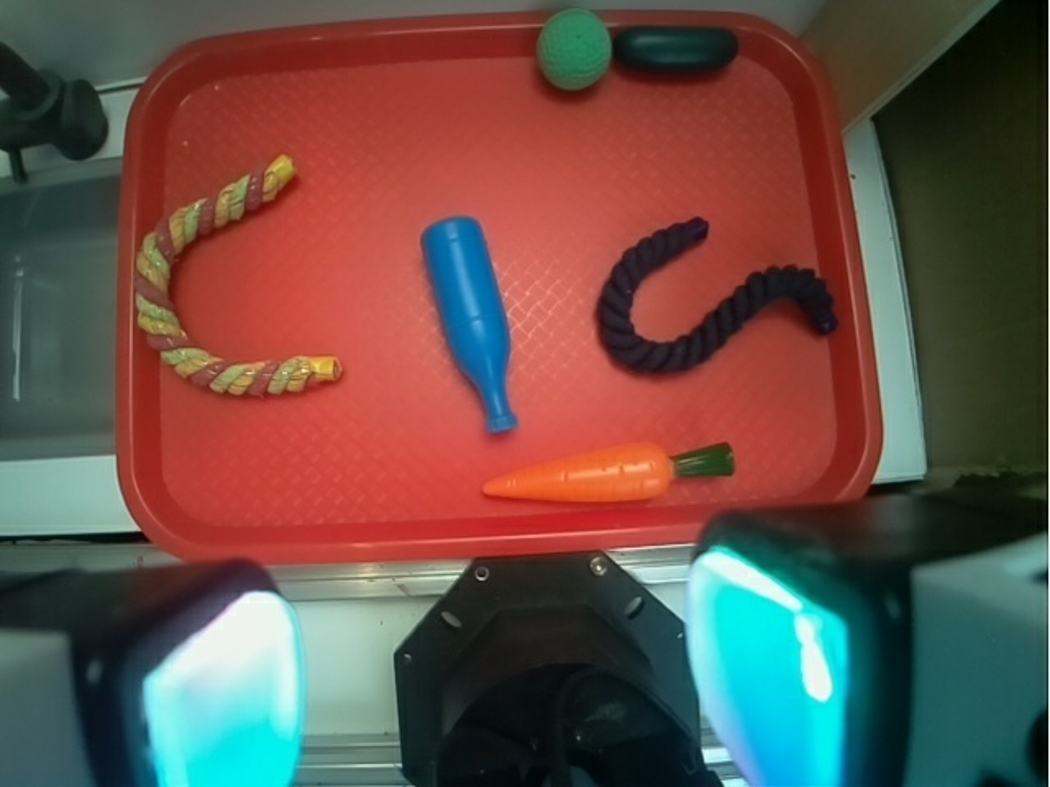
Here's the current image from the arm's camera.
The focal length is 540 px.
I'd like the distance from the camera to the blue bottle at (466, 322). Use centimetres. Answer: 27.9
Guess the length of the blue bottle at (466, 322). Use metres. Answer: 0.114
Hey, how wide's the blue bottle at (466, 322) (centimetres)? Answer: 3.3
